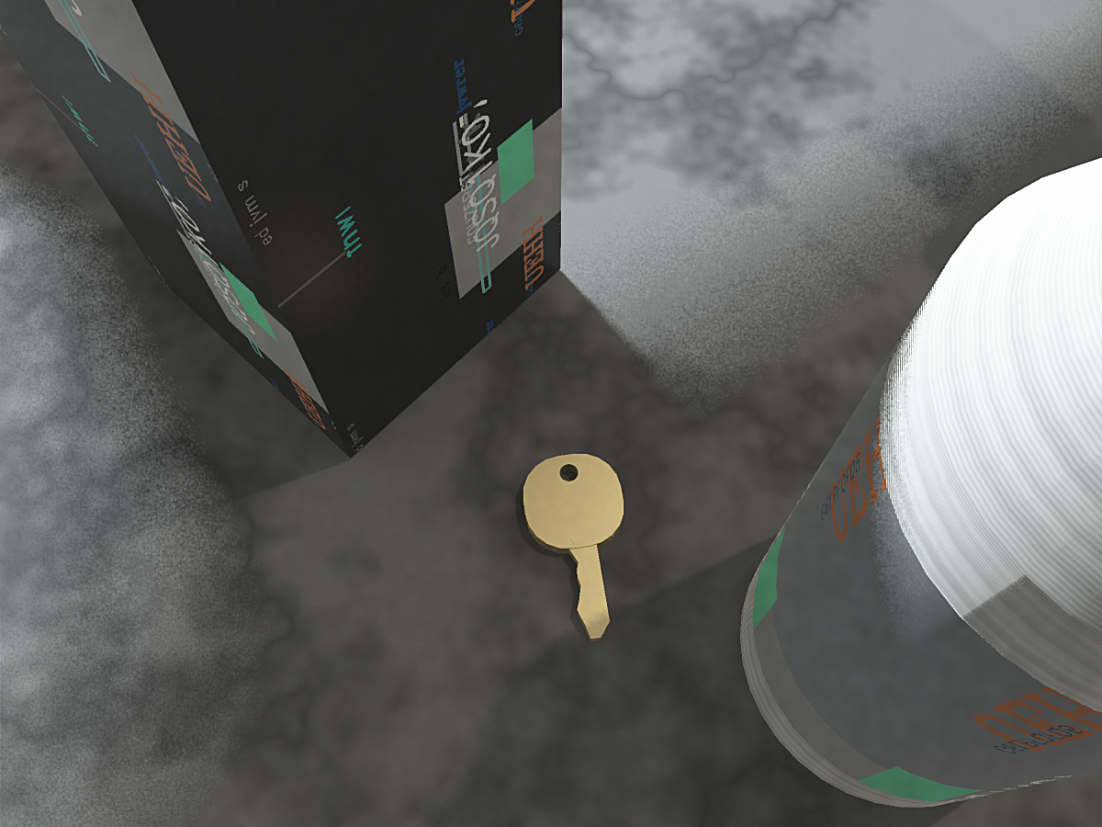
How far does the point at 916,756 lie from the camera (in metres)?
0.15

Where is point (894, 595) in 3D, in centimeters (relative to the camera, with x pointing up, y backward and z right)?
(-2.2, -11.9, 4.1)

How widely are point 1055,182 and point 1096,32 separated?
0.699 ft

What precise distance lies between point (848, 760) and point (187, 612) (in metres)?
0.13

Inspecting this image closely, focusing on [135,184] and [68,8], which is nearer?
[68,8]

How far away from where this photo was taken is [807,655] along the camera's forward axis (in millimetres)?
158

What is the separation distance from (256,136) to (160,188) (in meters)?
0.04

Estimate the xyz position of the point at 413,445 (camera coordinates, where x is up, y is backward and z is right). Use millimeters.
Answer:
(-7, -224, -31)

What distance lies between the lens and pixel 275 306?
16.5 cm

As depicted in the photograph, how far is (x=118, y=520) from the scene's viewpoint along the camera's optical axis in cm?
21.6

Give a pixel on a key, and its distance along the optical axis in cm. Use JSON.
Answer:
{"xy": [577, 523], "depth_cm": 21.2}

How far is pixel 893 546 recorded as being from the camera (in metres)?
0.12

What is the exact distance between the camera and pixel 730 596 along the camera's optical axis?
0.21 meters

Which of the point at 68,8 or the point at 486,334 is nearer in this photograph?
the point at 68,8

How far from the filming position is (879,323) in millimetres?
236

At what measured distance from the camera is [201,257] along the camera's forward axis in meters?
0.18

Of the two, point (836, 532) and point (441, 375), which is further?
point (441, 375)

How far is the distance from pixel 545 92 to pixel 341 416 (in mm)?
76
